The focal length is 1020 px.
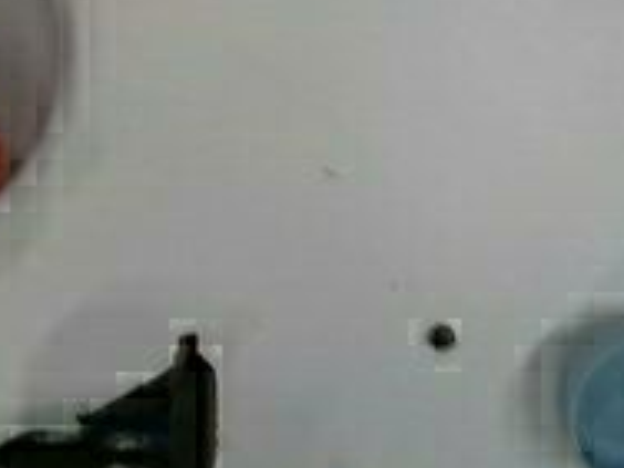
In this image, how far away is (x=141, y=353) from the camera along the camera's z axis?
540 mm

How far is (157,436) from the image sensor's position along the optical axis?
0.409 ft

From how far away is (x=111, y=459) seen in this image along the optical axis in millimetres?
119

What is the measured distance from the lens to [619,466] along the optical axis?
22.02 inches

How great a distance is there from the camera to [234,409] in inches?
21.52
